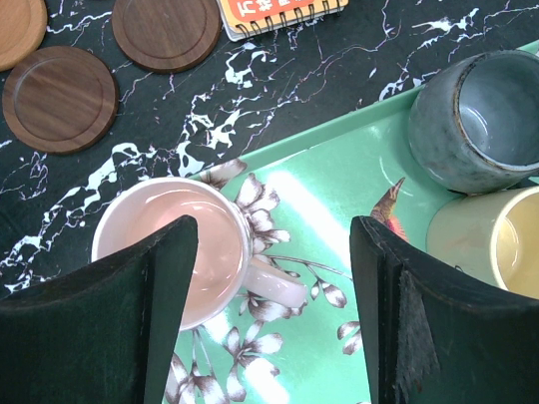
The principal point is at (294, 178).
Q1. Report the 3D vector pointing from the gripper's fingertips to the off-white cup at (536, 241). Axes: x right, y down, z forward. Units: millimeters.
A1. (191, 31, 144)

Q2. What is the position of the grey mug in millimeters, measured from the camera along the axes x right, y down, z forward?
A2. (160, -48, 316)

